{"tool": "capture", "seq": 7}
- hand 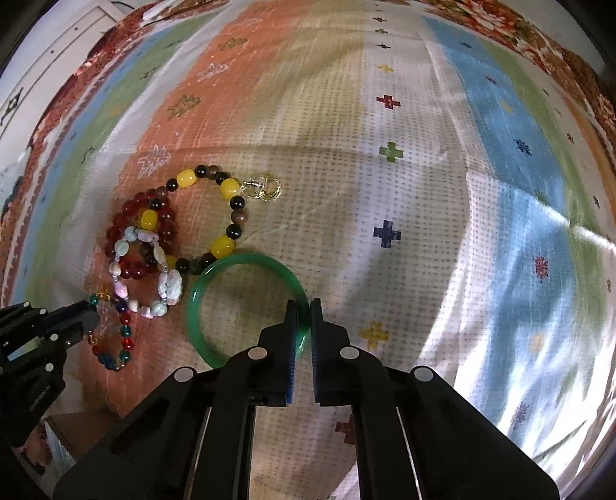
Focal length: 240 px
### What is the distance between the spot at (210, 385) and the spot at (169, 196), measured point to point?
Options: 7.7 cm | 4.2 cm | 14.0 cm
14.0 cm

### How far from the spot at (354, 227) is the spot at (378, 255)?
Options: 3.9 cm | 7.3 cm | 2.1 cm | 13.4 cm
2.1 cm

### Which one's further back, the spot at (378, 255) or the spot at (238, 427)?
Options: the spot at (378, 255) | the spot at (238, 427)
the spot at (378, 255)

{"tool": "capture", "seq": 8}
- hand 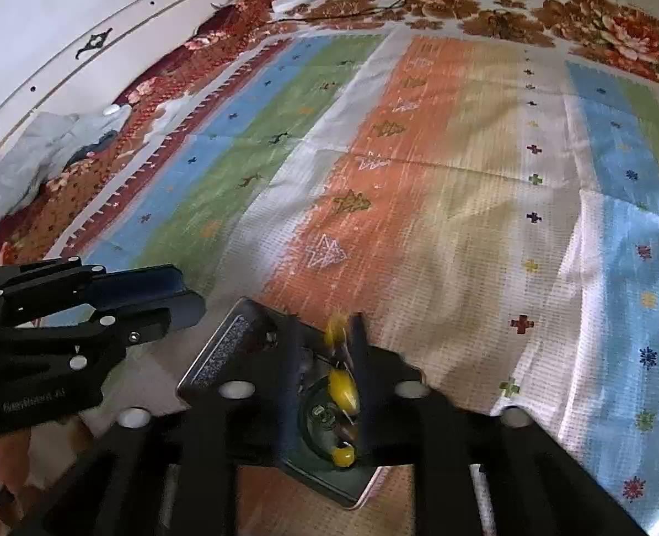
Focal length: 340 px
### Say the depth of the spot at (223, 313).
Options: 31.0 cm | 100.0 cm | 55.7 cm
31.0 cm

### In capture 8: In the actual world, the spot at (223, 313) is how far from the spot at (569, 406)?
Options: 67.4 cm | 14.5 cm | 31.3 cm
31.3 cm

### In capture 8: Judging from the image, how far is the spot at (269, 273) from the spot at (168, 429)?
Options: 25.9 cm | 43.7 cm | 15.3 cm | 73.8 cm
25.9 cm

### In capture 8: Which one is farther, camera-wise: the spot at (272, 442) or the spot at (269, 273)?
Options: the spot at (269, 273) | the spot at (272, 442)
the spot at (269, 273)

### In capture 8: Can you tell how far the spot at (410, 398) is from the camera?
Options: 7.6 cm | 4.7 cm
7.6 cm

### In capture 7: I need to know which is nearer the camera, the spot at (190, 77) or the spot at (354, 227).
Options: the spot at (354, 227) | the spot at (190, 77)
the spot at (354, 227)

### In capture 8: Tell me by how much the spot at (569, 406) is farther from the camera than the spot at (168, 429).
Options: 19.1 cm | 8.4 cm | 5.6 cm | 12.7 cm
12.7 cm

